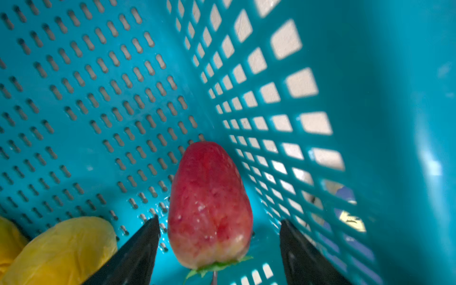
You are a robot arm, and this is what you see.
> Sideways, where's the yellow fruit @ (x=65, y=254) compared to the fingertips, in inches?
The horizontal offset in the image from the tool tip to the yellow fruit @ (x=65, y=254) is 3.4 in to the left.
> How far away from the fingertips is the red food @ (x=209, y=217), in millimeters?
The distance from the fingertips to the red food @ (x=209, y=217) is 15 mm.
